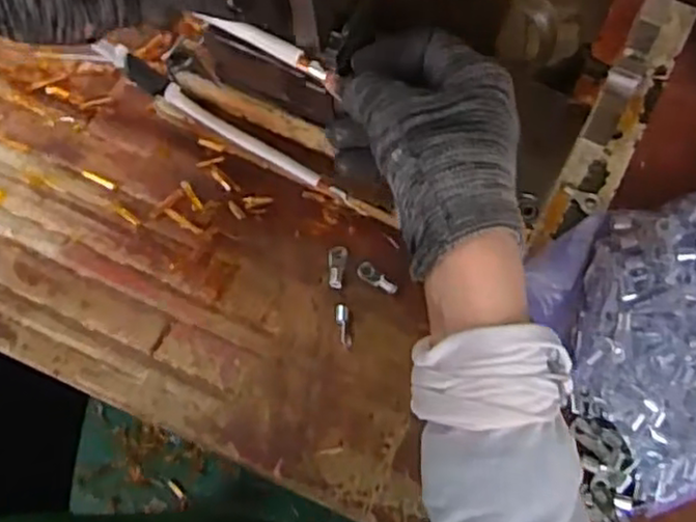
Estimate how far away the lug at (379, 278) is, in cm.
47.8
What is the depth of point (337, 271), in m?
0.48
